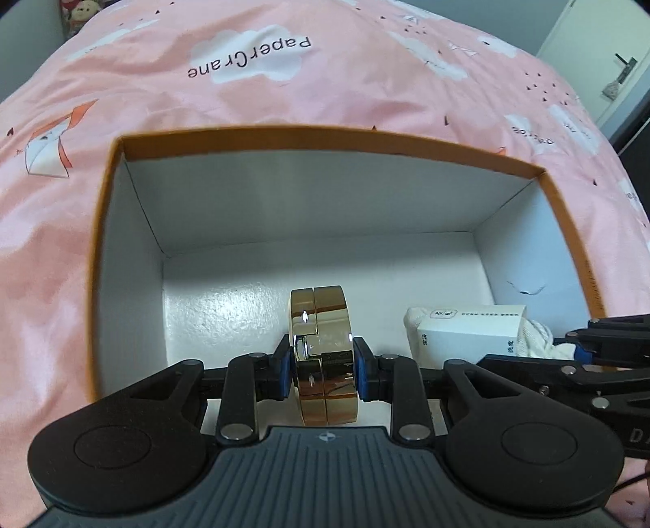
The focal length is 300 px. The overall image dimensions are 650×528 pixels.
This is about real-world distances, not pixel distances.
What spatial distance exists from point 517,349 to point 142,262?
0.654ft

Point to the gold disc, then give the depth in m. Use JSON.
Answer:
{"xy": [323, 325], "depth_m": 0.119}

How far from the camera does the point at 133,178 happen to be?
125mm

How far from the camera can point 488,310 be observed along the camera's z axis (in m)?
0.140

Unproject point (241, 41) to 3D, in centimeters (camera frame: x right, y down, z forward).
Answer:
(-11.8, -32.1, 31.9)

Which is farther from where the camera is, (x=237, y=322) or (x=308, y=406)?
(x=237, y=322)

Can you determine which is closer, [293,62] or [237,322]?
[237,322]

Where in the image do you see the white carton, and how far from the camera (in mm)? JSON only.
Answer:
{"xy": [467, 329], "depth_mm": 138}

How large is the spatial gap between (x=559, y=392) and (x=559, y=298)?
0.487 ft

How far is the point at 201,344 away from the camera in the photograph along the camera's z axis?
186 millimetres

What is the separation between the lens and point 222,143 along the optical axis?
126 mm

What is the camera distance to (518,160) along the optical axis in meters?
0.183

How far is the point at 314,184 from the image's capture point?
0.173 meters

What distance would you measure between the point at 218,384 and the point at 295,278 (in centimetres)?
14.1

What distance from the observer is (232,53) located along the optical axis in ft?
1.054

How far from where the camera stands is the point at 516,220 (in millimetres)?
235

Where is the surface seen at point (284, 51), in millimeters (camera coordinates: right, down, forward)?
(-57, -296, 326)

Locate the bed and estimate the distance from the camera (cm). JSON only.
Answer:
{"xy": [203, 102], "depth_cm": 28.8}

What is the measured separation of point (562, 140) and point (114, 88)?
882 mm

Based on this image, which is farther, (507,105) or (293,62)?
(507,105)

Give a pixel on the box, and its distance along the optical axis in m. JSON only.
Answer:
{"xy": [325, 140], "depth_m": 0.142}
